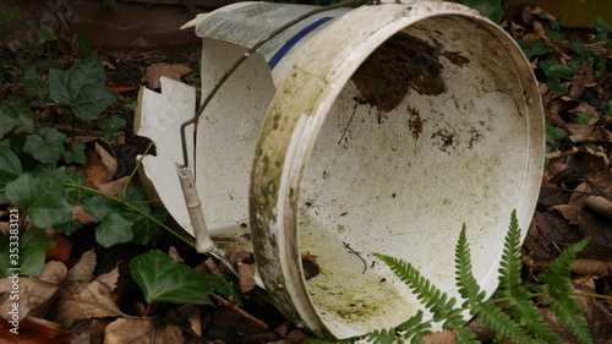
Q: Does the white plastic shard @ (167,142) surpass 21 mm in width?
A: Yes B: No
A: A
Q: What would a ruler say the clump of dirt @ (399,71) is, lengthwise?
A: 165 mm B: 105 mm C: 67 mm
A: B
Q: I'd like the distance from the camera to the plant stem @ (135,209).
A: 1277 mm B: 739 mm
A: B
